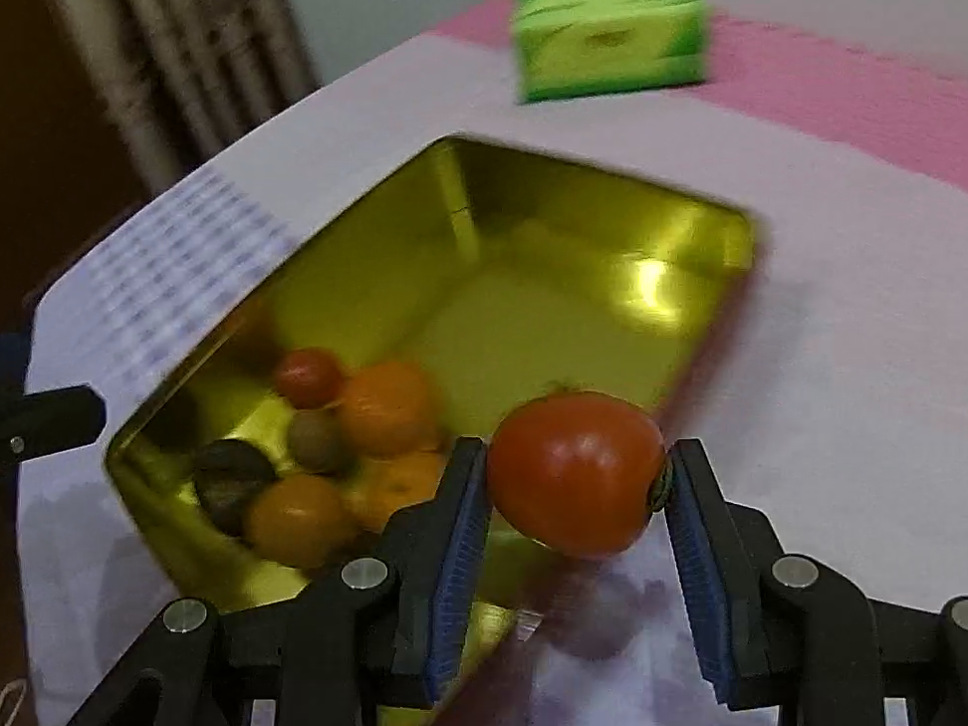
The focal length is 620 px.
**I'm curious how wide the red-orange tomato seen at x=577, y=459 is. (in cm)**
3.1

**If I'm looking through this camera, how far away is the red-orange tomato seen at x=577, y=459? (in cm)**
10.4

